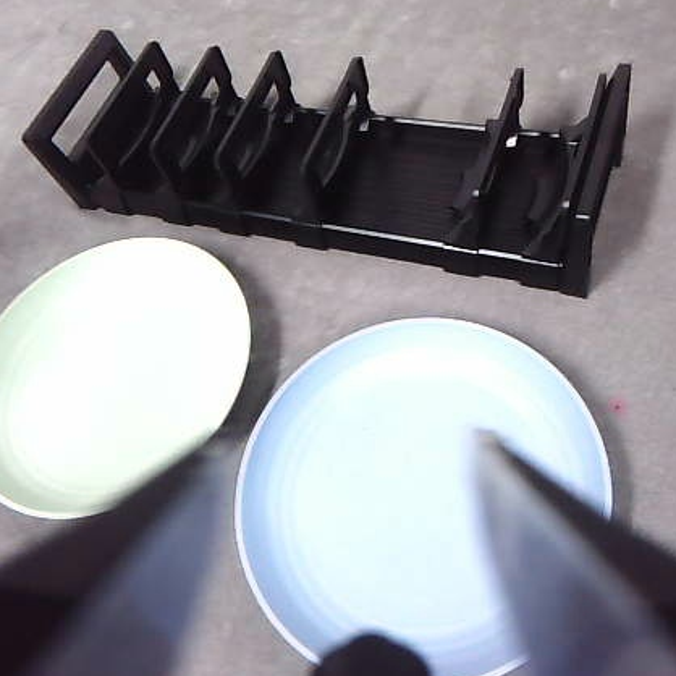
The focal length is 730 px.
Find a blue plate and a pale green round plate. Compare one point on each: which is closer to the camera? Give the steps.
Blue plate: at (361, 531), depth ≈ 40.3 cm
Pale green round plate: at (107, 372), depth ≈ 49.8 cm
Comparison: 40.3 < 49.8
Closer: blue plate
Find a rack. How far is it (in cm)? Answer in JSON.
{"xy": [498, 199], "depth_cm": 48.6}
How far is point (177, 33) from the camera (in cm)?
67.6
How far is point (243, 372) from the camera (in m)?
0.455
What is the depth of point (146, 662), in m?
0.090
